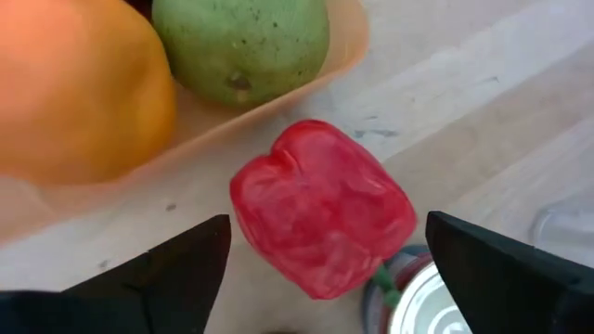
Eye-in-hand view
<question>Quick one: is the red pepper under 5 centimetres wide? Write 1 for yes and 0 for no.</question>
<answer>0</answer>
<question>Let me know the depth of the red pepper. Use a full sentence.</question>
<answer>From the viewpoint of this photo, the red pepper is 11.8 centimetres away.</answer>
